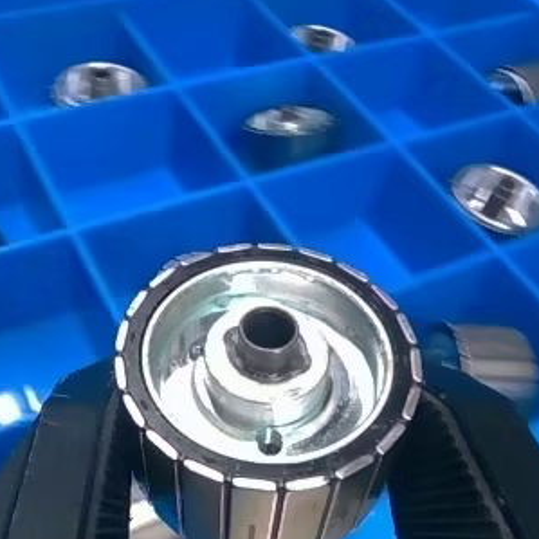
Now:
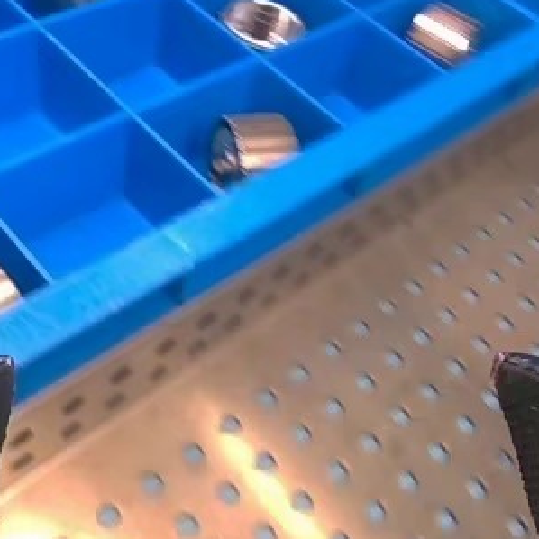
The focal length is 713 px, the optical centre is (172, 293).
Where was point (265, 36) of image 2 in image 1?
[502, 214]
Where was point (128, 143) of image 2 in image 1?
hidden
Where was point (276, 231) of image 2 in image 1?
hidden
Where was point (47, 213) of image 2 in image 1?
hidden
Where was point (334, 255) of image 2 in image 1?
out of view
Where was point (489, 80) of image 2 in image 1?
out of view
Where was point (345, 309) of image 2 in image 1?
out of view
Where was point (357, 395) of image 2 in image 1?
out of view
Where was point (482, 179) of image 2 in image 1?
out of view
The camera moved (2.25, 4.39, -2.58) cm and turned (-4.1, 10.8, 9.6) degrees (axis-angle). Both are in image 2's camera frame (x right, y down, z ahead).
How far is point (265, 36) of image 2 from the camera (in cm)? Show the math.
Same point in image 1: (502, 214)
Lens distortion: small
Corrected for the turn = (502, 214) rotated by (4.1, -10.8, -9.6) degrees = (333, 128)
Disparity in y = 128 − 36 = 92 px
Pixels from centre = 128 − 293 = -165 px
Depth = (focal length × move down − pixels from centre × move ahead) ÷ disparity = (713 × 4.39 − (-165) × (-2.58)) ÷ 92 = (3130.07 − 425.7) ÷ 92 = 2704.37 ÷ 92 = 29.4 cm
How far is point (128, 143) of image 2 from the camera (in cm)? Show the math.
Same point in image 1: hidden, so can't triangulate
Depth by eye ≈ 23.8 cm
